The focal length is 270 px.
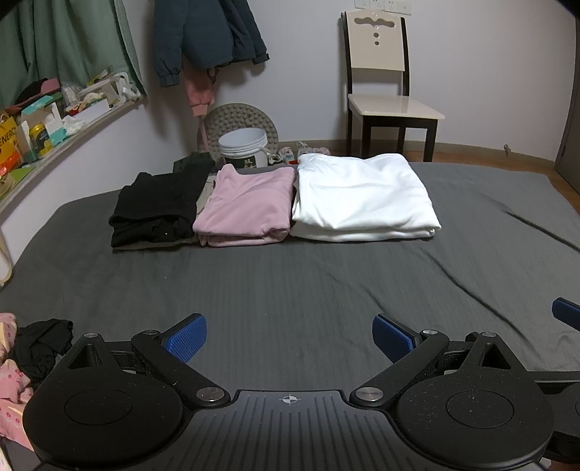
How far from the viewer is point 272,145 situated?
5.121 feet

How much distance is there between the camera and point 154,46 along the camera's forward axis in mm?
765

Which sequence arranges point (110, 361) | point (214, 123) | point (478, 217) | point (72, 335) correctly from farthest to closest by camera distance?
point (214, 123)
point (478, 217)
point (72, 335)
point (110, 361)

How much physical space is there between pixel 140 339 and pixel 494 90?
2.086m

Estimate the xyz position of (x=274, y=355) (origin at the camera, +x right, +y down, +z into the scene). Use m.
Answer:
(-0.018, 0.117, 0.286)

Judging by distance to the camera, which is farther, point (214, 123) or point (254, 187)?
point (214, 123)

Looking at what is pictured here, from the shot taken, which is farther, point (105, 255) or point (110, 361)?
point (105, 255)

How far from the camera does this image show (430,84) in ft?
4.077

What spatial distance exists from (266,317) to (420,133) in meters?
1.671

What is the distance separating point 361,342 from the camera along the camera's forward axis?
28.6 centimetres

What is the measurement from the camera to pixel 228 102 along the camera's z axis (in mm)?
1387

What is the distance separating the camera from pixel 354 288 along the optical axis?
0.338 metres

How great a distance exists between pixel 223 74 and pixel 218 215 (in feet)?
4.270

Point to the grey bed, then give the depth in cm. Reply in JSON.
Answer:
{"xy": [290, 289], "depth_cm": 34.8}

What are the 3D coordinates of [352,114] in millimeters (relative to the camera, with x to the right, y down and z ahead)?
(352, -774, 1380)

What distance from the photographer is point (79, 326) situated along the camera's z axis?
32.1 centimetres

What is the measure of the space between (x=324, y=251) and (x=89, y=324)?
0.383 m

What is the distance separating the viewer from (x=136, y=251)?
428mm
